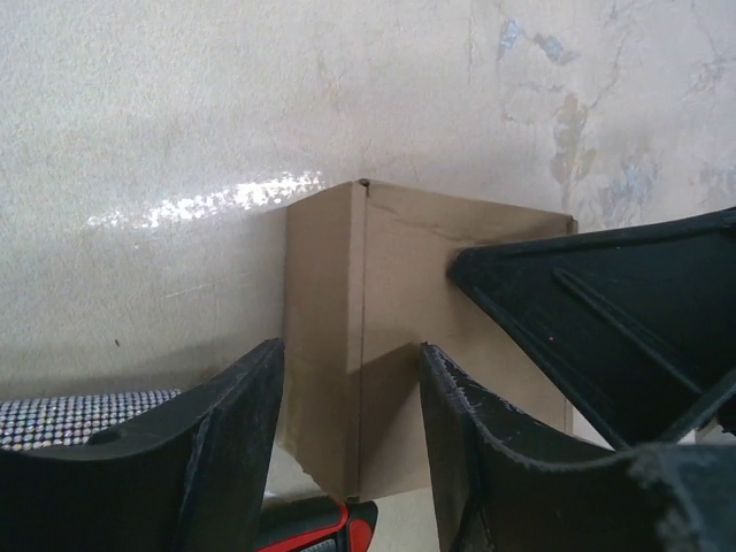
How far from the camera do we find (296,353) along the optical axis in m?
0.174

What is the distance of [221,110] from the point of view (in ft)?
0.567

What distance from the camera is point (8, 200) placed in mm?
141

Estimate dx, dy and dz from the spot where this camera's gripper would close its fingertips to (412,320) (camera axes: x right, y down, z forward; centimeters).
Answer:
(2.1, -1.1, 0.4)

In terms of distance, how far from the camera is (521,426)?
82 millimetres

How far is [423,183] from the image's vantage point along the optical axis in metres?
0.224

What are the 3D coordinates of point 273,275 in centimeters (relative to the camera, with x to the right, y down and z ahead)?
(-4.3, -0.2, 18.7)

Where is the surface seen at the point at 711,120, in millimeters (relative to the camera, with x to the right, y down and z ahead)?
(286, -136, 377)

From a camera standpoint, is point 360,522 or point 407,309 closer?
point 407,309

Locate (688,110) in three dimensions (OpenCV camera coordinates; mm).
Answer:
(252, -136, 357)

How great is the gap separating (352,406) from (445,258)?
0.059 meters

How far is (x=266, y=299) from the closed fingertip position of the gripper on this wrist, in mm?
55

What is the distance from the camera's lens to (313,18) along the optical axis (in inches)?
7.49

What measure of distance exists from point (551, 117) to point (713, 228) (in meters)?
0.185

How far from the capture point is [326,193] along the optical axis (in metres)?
0.156

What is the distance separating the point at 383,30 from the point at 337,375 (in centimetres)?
16.1

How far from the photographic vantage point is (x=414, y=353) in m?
0.153

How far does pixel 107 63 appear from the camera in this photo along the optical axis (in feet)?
0.501

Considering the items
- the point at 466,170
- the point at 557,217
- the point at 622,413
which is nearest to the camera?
the point at 622,413

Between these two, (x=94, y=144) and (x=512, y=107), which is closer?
(x=94, y=144)

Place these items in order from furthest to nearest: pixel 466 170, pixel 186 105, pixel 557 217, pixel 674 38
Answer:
1. pixel 674 38
2. pixel 466 170
3. pixel 557 217
4. pixel 186 105

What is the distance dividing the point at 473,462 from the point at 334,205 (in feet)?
0.324

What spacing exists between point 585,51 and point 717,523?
0.324 m

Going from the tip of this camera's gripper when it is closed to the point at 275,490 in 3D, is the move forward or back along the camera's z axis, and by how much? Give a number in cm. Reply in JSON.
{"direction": "forward", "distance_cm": 4.3}

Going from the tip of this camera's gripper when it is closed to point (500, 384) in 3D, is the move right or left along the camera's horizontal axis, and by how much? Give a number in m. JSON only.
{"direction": "right", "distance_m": 0.056}

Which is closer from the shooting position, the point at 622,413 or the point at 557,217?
the point at 622,413

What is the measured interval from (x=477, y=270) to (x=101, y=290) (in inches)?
5.13
